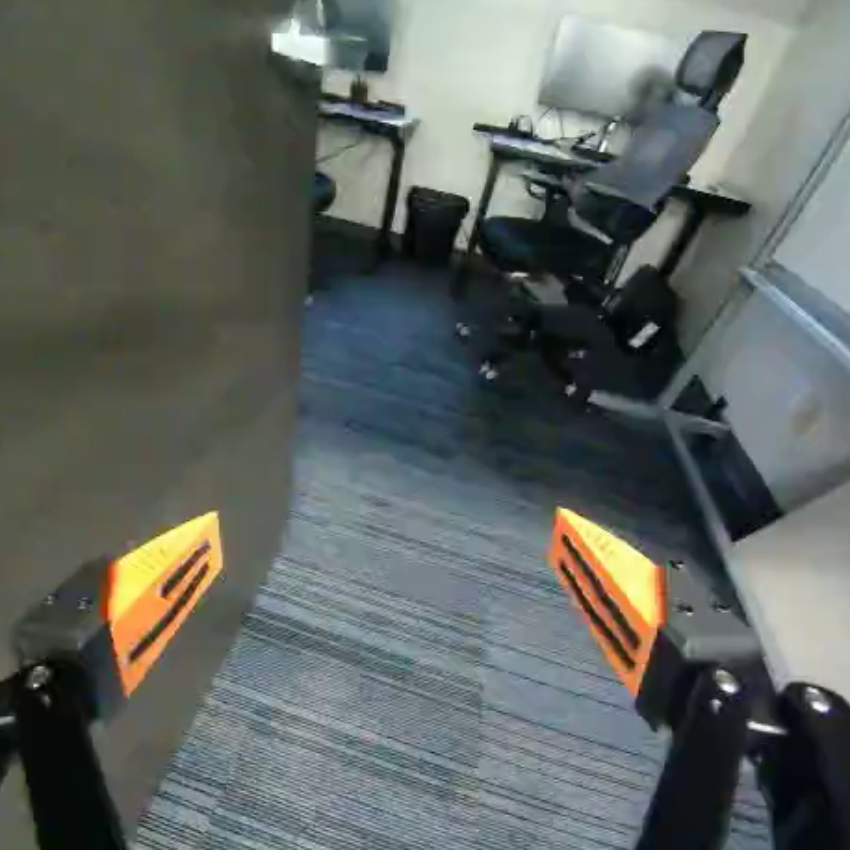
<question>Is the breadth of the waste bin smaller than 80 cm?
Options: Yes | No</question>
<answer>Yes</answer>
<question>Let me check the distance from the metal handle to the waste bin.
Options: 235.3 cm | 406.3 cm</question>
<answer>235.3 cm</answer>
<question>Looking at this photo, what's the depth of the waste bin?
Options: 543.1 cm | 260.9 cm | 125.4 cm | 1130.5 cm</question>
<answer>260.9 cm</answer>
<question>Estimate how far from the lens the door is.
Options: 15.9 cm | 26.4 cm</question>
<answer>26.4 cm</answer>
